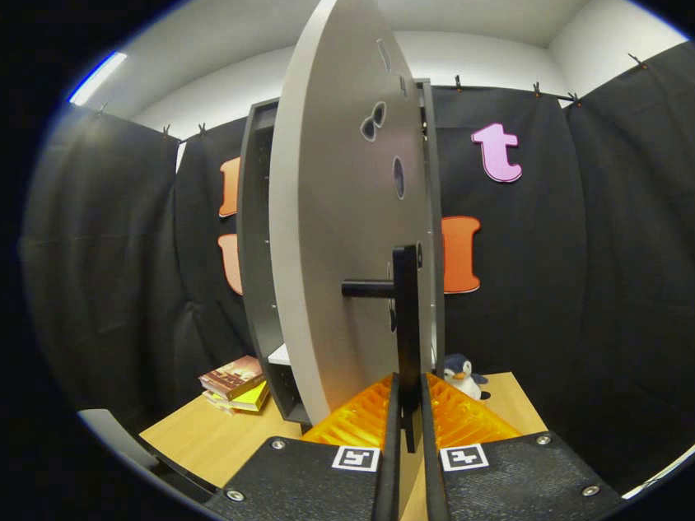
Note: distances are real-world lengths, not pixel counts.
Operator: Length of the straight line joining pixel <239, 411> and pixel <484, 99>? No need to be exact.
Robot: Around 1.62 meters.
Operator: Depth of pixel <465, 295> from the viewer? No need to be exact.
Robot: Maybe 0.86 meters.
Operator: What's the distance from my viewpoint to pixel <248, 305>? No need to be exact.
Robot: Looks like 0.52 meters.
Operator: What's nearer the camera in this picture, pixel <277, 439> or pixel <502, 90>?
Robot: Going with pixel <277, 439>.
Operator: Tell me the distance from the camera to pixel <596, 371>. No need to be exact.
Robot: 0.62 meters.
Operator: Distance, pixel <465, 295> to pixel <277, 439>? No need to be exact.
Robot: Straight line: 0.90 meters.
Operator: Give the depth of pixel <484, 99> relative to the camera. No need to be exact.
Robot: Around 0.80 meters.
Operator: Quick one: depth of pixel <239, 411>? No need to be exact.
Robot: About 0.72 meters from the camera.
